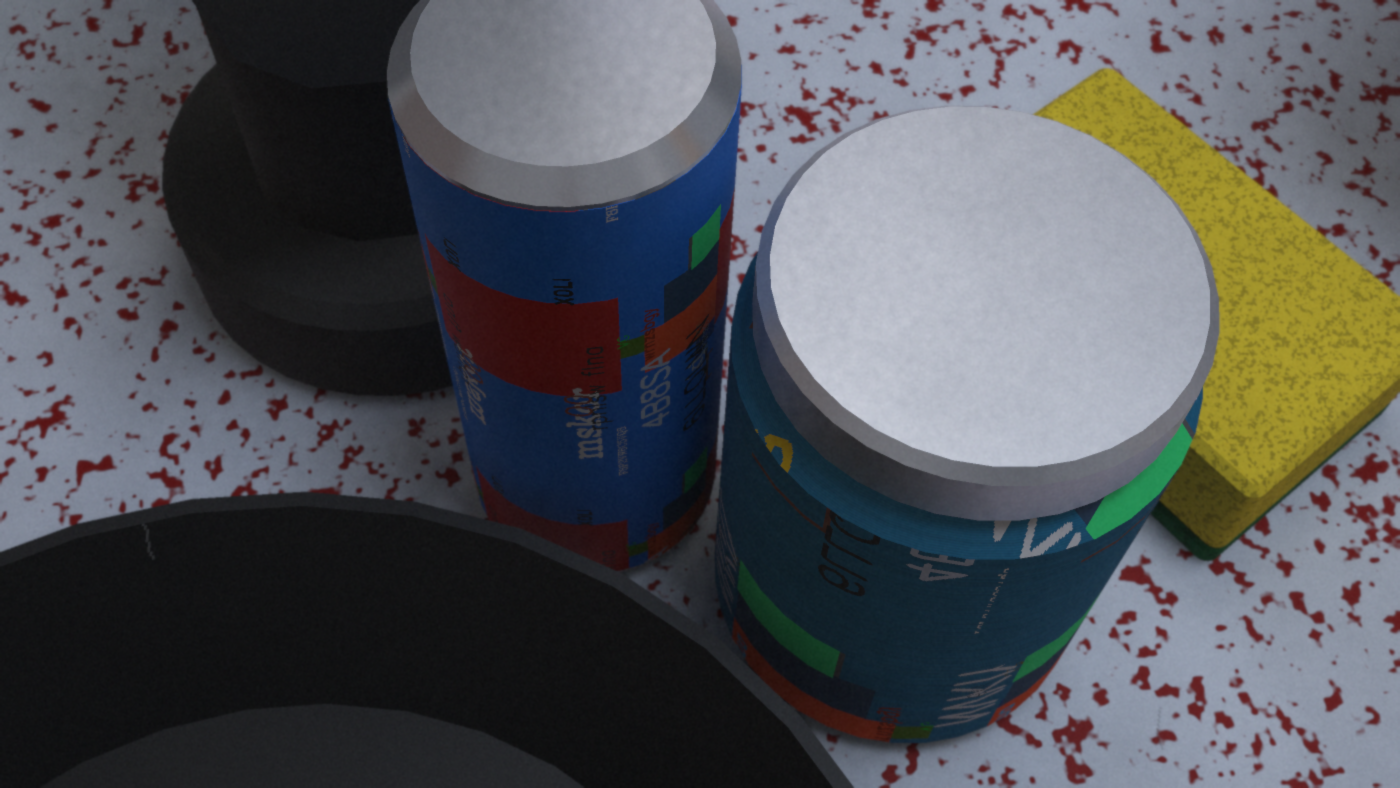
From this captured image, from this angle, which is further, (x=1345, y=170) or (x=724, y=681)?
(x=1345, y=170)

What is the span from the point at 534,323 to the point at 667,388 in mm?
35

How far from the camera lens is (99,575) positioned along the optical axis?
282 millimetres

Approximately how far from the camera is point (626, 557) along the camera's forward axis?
315 millimetres

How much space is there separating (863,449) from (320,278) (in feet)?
0.49

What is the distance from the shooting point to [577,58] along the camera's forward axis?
22.1 cm

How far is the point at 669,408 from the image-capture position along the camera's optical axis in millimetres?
271

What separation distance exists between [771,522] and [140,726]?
0.456ft

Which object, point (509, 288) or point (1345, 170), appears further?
point (1345, 170)

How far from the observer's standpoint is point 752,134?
389 millimetres

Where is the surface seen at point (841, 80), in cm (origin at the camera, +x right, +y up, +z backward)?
(3.7, 8.3, -39.9)

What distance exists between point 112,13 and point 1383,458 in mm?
341

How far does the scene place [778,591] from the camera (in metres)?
0.27

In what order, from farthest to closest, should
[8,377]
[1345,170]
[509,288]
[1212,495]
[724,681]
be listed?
[1345,170] → [8,377] → [1212,495] → [724,681] → [509,288]

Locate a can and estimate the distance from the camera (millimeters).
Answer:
(578,252), 222 millimeters

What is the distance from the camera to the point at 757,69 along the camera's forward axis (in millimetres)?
401

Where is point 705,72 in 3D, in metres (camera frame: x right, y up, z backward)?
(0.001, 0.047, -0.221)

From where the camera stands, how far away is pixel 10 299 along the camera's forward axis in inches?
14.09
